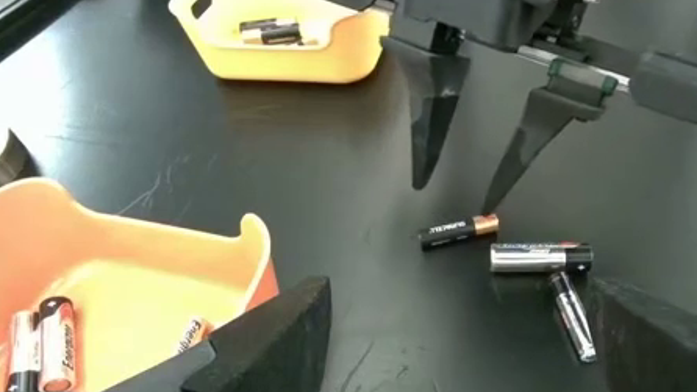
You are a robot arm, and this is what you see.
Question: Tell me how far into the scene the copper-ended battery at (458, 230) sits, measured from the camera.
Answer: 10.8 in

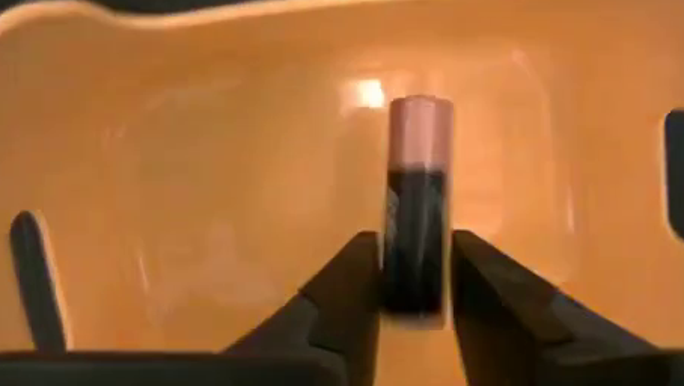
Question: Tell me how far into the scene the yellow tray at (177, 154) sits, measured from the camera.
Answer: 5.2 in

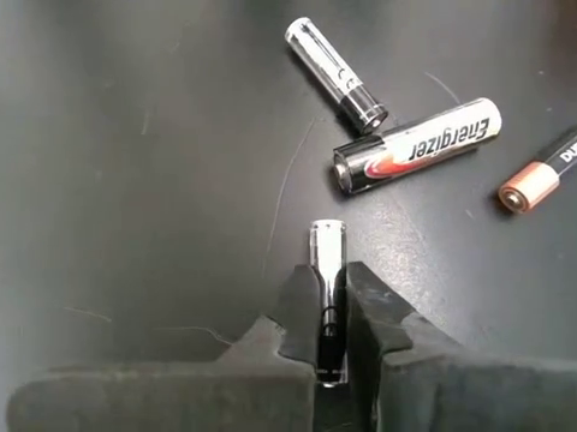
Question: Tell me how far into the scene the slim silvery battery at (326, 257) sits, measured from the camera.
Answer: 4.1 in

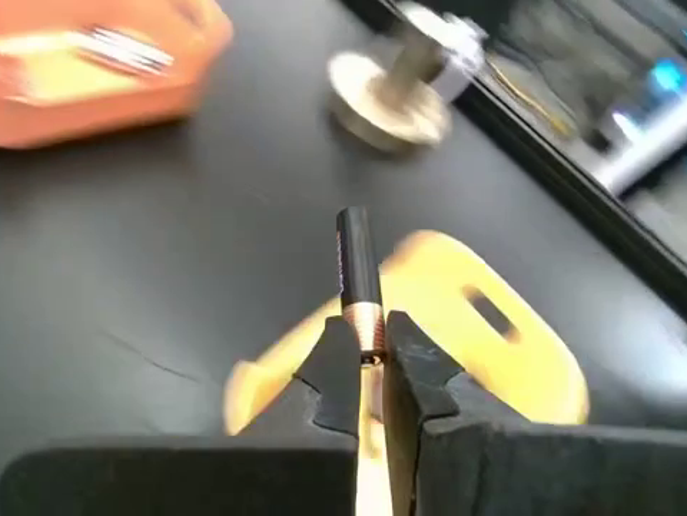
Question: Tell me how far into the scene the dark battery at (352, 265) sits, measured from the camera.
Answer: 4.6 in

